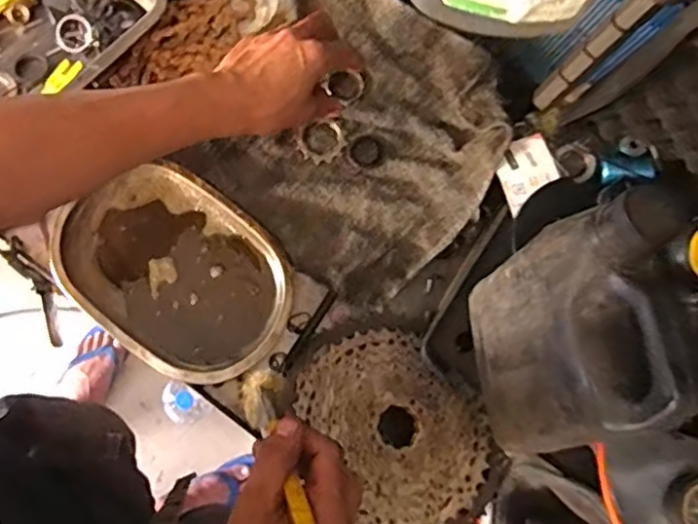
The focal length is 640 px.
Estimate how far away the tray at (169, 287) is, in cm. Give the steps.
Edge pixels: (65, 205), (260, 363)
Physical span ≈ 22.8 cm
Span in pixels = sqrt((260 - 65)^2 + (363 - 205)^2) = 251 px
Distance from the camera = focal length * physical span / span in pixels = 640 * 22.8 / 251 = 58.1 cm
